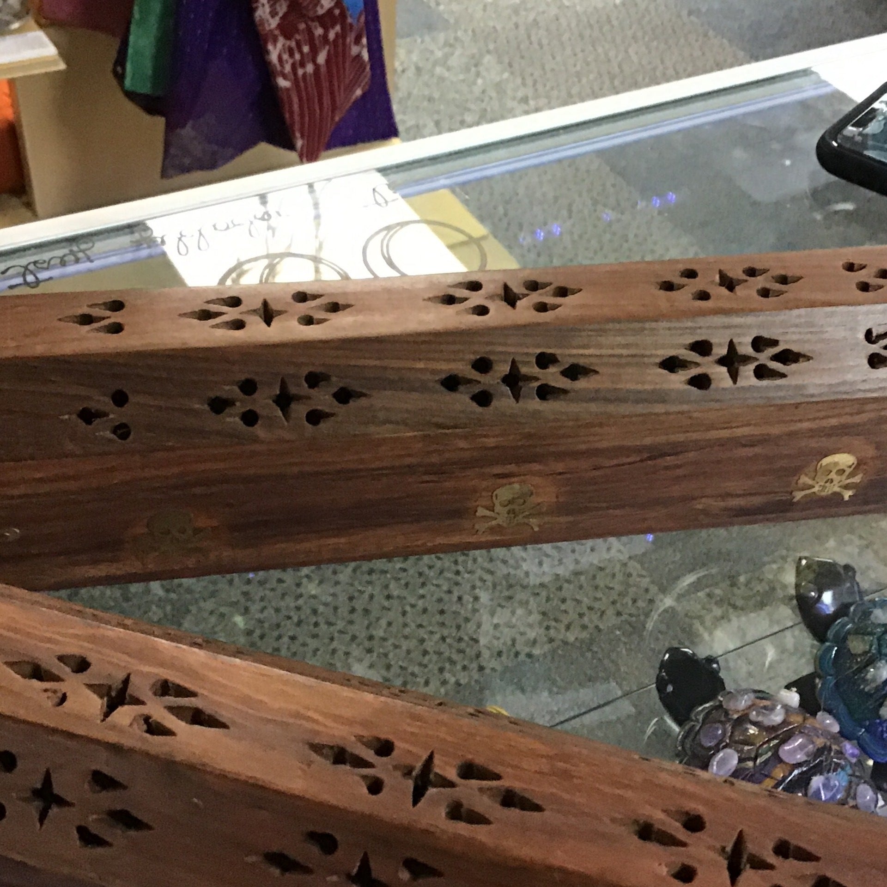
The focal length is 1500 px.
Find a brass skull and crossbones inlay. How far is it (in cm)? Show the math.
Pixel: (172, 534)
Edge pixels: (136, 540), (209, 530)
Span in pixels = √((209 − 136)² + (540 − 530)²) = 74 px
Actual span ≈ 1.8 cm
Depth = focal length × actual span / span in pixels = 1500 × 1.8 / 74 = 36.5 cm
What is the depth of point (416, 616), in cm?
42.7
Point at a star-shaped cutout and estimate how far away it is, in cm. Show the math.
Pixel: (114, 695)
Edge pixels: (86, 687), (144, 701)
Span in pixels = √((144 − 86)² + (701 − 687)²) = 60 px
Actual span ≈ 1.1 cm
Depth = focal length × actual span / span in pixels = 1500 × 1.1 / 60 = 27.5 cm
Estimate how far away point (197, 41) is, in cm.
53.1
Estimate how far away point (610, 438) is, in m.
0.364
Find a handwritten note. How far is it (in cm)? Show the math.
Pixel: (303, 236)
Edge pixels: (154, 241), (434, 233)
Span in pixels = √((434 − 154)² + (241 − 233)²) = 280 px
Actual span ≈ 9.2 cm
Depth = focal length × actual span / span in pixels = 1500 × 9.2 / 280 = 49.3 cm
